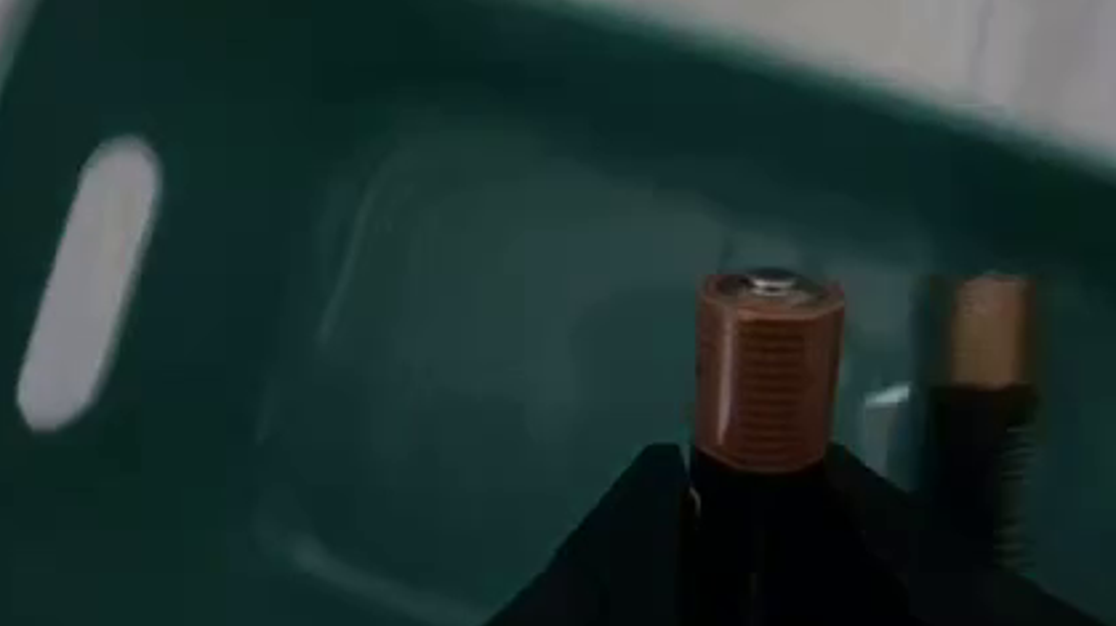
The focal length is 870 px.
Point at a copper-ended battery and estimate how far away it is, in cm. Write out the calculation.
Location: (768, 344)
Edge pixels: (764, 473), (772, 271)
Size in the image = √((772 - 764)² + (473 - 271)²) = 202 px
Actual size ≈ 2.1 cm
Depth = focal length · actual size / size in the image = 870 · 2.1 / 202 = 9.0 cm
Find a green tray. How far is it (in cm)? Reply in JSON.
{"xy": [472, 158], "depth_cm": 14.1}
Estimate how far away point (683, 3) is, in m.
0.14
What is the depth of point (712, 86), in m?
0.14
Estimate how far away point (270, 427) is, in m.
0.14
